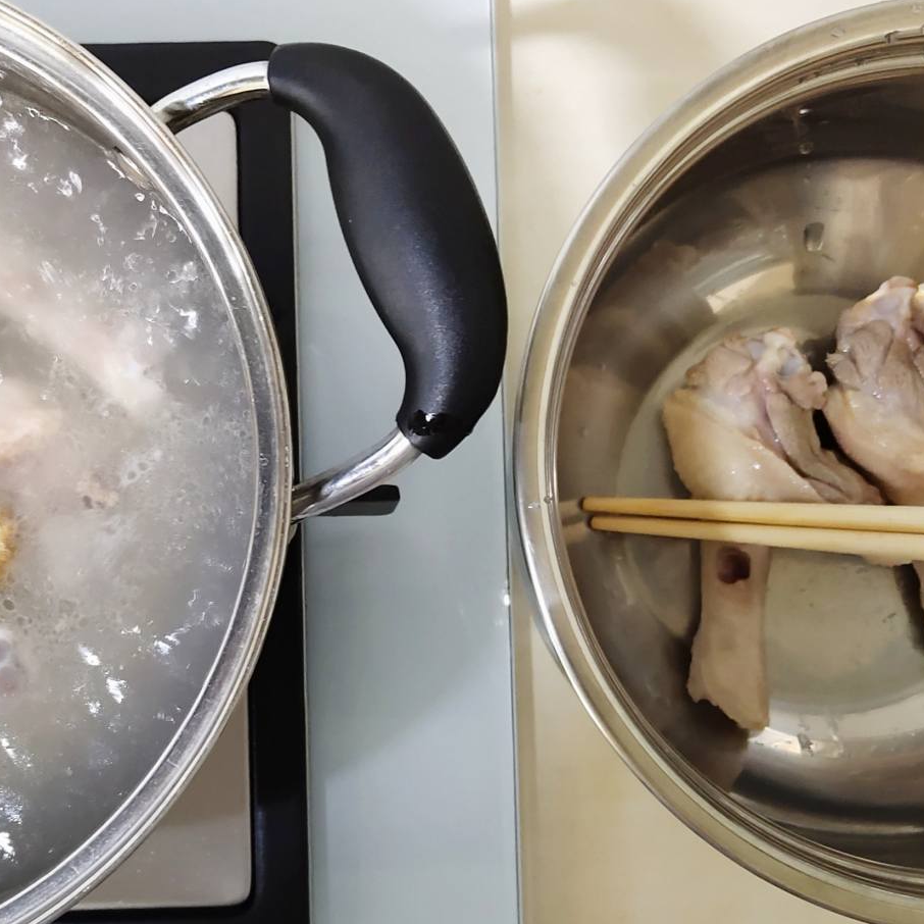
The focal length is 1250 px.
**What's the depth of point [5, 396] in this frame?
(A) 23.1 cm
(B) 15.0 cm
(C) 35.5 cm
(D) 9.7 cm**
(C) 35.5 cm

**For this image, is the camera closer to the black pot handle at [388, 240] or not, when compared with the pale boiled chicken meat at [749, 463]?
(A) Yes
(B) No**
(A) Yes

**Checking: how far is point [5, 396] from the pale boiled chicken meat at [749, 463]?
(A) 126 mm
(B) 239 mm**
(B) 239 mm

